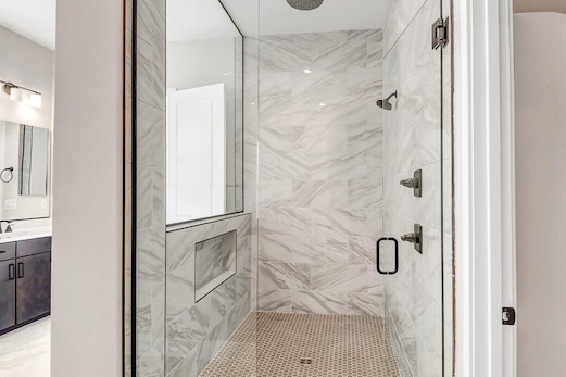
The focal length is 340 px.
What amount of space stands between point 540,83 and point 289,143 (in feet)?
7.49

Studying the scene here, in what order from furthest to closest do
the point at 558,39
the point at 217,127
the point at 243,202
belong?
1. the point at 243,202
2. the point at 217,127
3. the point at 558,39

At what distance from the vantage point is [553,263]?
2.91ft

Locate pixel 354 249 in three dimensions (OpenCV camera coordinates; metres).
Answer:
(0.64, 0.54, 2.98)

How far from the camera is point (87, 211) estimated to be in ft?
3.87

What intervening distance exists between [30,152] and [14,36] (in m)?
1.03

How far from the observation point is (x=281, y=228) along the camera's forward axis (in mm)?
3113

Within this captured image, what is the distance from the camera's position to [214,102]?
6.58ft

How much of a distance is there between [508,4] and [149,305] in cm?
147

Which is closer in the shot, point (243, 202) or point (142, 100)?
point (142, 100)

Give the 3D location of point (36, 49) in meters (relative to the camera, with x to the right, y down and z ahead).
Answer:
(-2.32, -1.31, 3.31)

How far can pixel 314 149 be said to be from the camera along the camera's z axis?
3.04m

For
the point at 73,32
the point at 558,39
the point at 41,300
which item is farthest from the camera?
the point at 41,300

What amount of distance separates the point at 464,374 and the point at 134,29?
1491 millimetres

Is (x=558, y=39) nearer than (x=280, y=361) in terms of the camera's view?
Yes

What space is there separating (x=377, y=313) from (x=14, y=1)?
12.5 feet

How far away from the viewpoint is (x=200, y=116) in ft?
5.72

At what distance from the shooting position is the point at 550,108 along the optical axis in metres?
0.90

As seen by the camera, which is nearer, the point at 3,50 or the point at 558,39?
the point at 558,39

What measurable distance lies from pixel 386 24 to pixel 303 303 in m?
2.49

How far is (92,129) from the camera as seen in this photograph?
3.87ft

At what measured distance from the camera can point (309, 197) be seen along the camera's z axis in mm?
3062

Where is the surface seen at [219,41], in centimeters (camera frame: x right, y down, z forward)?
(-36, -84, 196)
